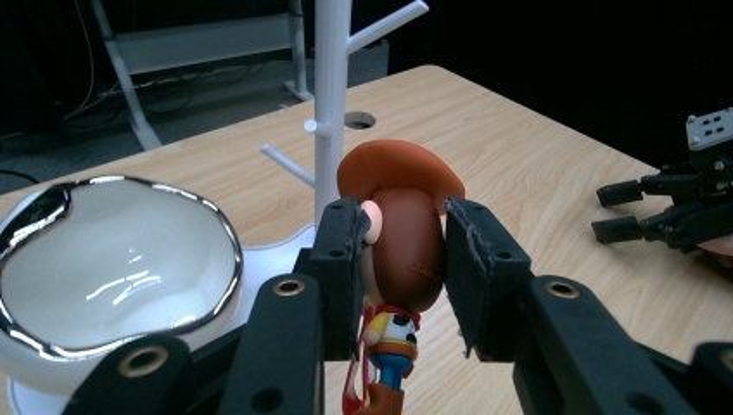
Tell me: pixel 37,346 or pixel 173,71, which is nearer the camera?
=> Pixel 37,346
Pixel 4,274 and pixel 434,280: which one is nearer to the camera?
=> Pixel 434,280
Distance from camera: which is greater, pixel 337,348 or pixel 196,111?
=> Pixel 196,111
How far into the scene is pixel 457,384, counting from the camera? Use millimeters.
=> Approximately 270 mm
In three-dimensional space, how far apart are pixel 457,384 and pixel 196,111? Use millimeters.
=> Approximately 1830 mm
